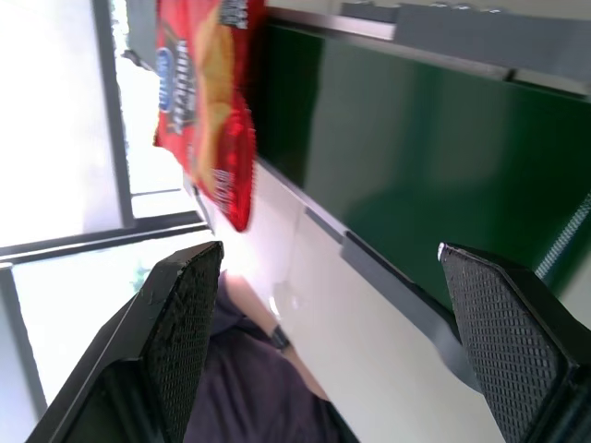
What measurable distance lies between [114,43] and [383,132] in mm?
779

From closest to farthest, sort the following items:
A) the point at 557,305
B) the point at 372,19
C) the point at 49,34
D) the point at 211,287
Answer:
the point at 557,305
the point at 211,287
the point at 372,19
the point at 49,34

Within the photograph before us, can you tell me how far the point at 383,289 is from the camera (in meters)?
0.168

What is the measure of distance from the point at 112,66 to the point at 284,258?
61.0 centimetres

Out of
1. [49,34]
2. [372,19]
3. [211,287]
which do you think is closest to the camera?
[211,287]

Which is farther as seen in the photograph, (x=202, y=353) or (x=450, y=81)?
(x=450, y=81)

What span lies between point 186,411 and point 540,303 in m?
0.072

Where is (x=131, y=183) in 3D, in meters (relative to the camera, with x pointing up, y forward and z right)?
(0.096, 0.861, -0.391)

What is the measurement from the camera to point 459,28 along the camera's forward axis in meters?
0.111

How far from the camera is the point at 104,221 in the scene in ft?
2.953

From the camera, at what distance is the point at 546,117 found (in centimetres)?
10.0

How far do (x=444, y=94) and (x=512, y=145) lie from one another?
3.0 centimetres

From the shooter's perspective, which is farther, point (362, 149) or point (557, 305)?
point (362, 149)

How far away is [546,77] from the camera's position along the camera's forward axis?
0.330 feet

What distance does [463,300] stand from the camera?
91 mm

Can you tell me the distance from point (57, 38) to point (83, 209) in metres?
0.378

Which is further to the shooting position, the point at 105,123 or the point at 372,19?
the point at 105,123

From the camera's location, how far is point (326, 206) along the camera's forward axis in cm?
19.7

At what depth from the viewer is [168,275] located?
0.074 m

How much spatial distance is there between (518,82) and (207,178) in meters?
0.196

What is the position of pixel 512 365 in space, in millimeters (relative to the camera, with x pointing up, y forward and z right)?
(-28, 70, 42)

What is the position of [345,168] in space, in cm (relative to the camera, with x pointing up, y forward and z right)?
(2.6, 17.5, 2.4)

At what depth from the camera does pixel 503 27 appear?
0.330ft
